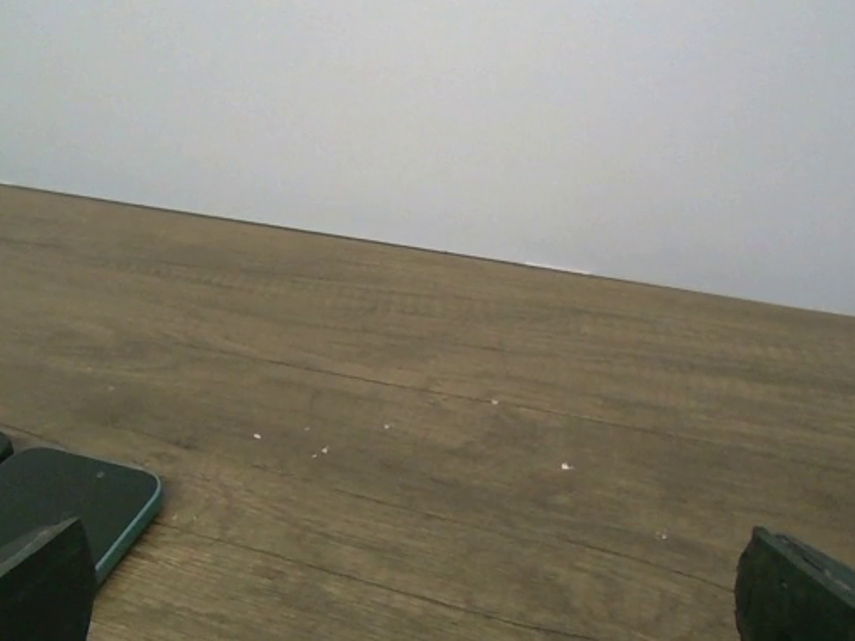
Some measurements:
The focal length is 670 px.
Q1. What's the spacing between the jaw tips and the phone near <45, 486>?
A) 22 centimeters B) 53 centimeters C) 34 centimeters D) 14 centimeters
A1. A)

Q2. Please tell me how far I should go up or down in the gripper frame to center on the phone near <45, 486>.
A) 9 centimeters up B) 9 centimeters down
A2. B)

